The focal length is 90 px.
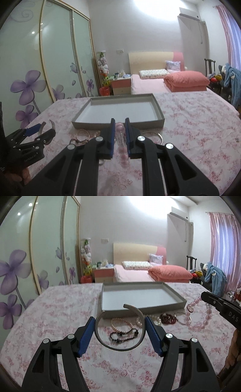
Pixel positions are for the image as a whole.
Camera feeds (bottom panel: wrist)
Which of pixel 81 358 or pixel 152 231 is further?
pixel 152 231

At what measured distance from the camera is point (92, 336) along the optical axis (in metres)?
0.214

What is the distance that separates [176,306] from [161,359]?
20.9cm

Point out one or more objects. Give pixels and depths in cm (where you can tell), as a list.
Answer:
- open silver bangle [120, 347]
- black bead strand [123, 335]
- flowery cloth [52, 316]: 26.1 cm
- grey tray [141, 310]

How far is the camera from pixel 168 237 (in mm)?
2082

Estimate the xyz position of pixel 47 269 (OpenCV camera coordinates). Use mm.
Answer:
(-915, -307, 873)

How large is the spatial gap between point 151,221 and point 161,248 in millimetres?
814

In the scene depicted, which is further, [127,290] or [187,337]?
[127,290]

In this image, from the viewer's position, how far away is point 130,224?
1853 millimetres

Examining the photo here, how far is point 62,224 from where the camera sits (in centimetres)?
97.6

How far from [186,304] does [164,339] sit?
0.381 metres

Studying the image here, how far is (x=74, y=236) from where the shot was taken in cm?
162.3

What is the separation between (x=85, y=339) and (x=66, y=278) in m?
1.692

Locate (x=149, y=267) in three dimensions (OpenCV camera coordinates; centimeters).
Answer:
(64.6, -58.4, 193.5)

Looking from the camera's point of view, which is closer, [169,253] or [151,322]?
[151,322]

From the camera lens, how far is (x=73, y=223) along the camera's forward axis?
1392mm

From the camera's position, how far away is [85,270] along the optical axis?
207.7 cm

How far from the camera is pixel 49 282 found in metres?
0.954
